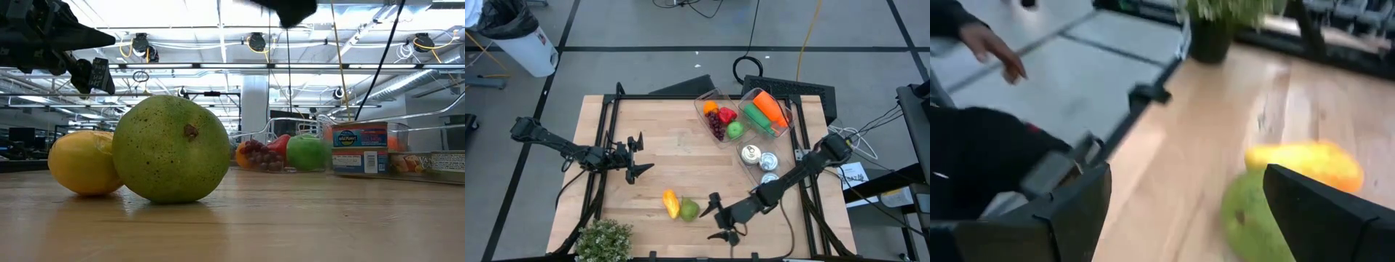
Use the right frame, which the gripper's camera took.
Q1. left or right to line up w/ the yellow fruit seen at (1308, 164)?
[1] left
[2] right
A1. 2

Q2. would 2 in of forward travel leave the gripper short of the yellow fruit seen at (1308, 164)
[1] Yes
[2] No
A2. 1

